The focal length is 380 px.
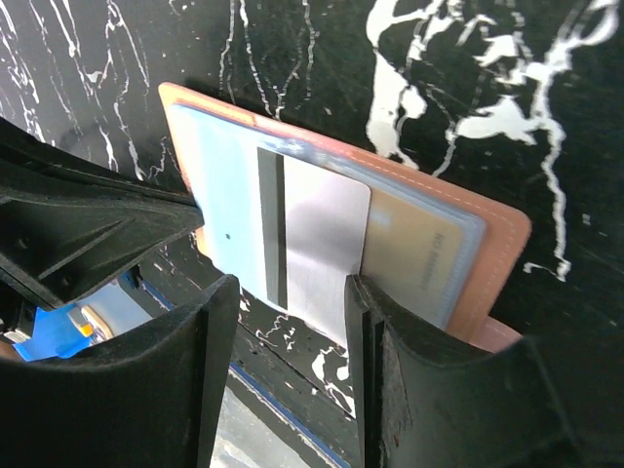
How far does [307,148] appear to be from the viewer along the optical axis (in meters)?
0.135

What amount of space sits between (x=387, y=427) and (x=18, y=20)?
0.327 metres

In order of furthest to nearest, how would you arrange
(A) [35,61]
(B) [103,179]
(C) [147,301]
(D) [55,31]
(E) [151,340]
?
(C) [147,301] → (A) [35,61] → (D) [55,31] → (B) [103,179] → (E) [151,340]

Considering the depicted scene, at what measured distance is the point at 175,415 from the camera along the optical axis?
78 millimetres

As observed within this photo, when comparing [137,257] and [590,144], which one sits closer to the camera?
[590,144]

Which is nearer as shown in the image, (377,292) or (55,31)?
(377,292)

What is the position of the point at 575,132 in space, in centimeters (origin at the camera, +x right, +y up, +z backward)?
(6.0, 2.4, -8.7)

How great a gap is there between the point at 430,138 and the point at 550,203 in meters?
0.036

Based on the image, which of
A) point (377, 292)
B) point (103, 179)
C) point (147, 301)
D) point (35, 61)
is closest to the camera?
point (377, 292)

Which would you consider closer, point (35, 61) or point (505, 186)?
point (505, 186)

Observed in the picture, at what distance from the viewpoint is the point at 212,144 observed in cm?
16.1

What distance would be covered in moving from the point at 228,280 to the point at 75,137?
234mm

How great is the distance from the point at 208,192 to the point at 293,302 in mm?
67

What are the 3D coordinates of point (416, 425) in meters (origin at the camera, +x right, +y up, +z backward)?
(0.017, -0.031, -0.063)

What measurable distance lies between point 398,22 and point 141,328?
0.101 metres

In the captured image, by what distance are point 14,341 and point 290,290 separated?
12.5 centimetres

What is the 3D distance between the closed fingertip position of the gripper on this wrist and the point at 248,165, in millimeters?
50

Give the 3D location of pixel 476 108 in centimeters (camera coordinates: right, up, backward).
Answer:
(4.2, 3.3, -9.8)

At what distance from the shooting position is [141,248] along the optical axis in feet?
0.660

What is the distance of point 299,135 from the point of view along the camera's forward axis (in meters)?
0.137

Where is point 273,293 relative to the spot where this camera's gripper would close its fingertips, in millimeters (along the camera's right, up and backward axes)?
(-12, -11, -44)

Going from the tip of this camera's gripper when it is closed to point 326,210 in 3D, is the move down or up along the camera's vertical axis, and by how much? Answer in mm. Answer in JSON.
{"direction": "up", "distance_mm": 27}

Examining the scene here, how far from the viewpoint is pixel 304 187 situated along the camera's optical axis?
14.2 cm

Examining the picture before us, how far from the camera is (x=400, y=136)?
116mm

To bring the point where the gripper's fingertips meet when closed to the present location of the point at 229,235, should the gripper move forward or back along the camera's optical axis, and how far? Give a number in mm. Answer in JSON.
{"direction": "forward", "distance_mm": 42}

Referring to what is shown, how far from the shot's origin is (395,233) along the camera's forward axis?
0.126 m

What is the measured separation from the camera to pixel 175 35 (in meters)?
0.158
